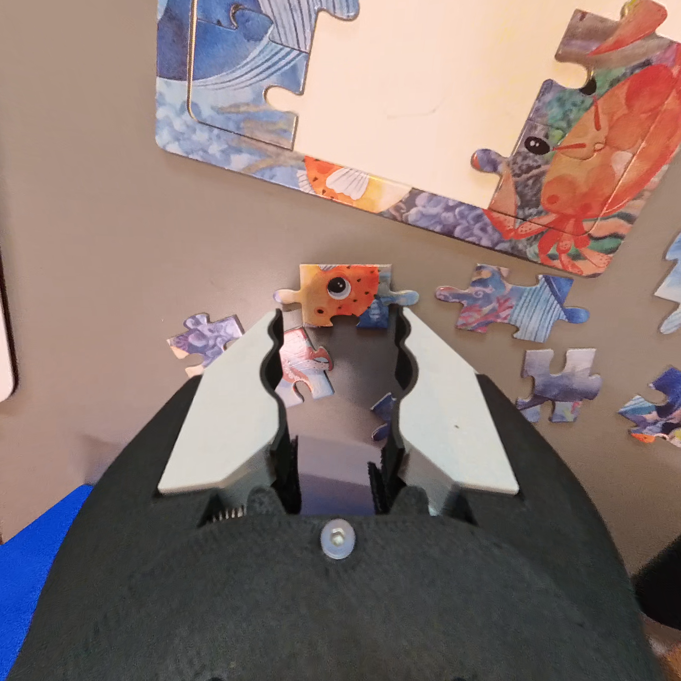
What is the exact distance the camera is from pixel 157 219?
0.145 metres

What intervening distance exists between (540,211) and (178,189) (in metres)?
0.170

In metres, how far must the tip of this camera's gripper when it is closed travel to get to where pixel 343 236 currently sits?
0.038

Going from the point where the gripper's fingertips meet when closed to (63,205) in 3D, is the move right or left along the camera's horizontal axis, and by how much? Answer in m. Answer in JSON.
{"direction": "left", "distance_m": 0.142}

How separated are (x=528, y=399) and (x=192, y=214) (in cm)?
20.7

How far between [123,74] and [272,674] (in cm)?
19.9

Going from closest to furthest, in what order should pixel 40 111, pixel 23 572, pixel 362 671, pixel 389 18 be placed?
pixel 362 671 < pixel 389 18 < pixel 40 111 < pixel 23 572

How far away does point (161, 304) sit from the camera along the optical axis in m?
0.162

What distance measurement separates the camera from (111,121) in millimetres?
130

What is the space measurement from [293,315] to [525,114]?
13.6 centimetres

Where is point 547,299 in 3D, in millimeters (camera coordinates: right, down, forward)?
(104, -21, 143)

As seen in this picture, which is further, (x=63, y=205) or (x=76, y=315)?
(x=76, y=315)

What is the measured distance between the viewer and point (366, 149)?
0.413 feet

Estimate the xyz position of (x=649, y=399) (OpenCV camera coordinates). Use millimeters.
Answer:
(171, 33, 158)

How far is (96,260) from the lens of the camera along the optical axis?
0.511 ft

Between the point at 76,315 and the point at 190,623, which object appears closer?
the point at 190,623

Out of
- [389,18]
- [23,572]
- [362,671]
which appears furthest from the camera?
[23,572]

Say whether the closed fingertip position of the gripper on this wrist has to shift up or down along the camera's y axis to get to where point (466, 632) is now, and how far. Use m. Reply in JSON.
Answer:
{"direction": "down", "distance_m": 0.056}

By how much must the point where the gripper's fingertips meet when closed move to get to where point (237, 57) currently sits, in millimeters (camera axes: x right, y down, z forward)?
(-43, -101, -34)

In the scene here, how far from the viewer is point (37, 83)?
12.7 cm

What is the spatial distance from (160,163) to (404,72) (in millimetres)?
115

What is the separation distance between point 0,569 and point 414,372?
0.844 ft

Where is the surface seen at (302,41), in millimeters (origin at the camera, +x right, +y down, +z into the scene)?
(-15, -119, 114)

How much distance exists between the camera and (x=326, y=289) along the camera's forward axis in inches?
5.93

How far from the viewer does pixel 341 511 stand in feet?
0.696

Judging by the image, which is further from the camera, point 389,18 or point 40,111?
point 40,111

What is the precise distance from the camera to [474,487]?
0.061 m
